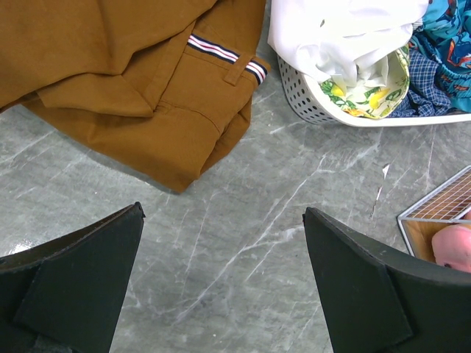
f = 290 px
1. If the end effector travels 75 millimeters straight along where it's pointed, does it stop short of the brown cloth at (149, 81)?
Yep
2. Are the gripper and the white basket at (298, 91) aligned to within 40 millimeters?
Nope
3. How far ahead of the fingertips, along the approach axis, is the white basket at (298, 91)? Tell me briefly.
Close to 214 millimeters.
